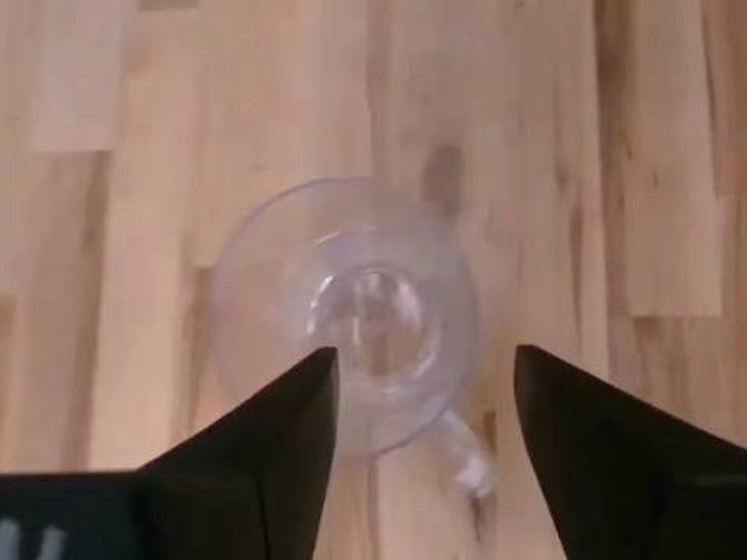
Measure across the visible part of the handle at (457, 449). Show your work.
Actual size ≈ 3.4 cm
Endpoints: (436, 423), (490, 489)
Size in the image = √((490 − 436)² + (489 − 423)²) = 85 px
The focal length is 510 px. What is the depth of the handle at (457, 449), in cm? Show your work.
Distance = focal length × actual size / size in the image = 510 × 3.4 / 85 = 20.4 cm
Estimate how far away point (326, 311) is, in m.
0.224
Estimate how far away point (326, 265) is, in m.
0.228
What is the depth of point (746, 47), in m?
0.219
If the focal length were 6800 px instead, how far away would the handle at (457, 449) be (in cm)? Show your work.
Distance = focal length × actual size / size in the image = 6800 × 3.4 / 85 = 272.0 cm
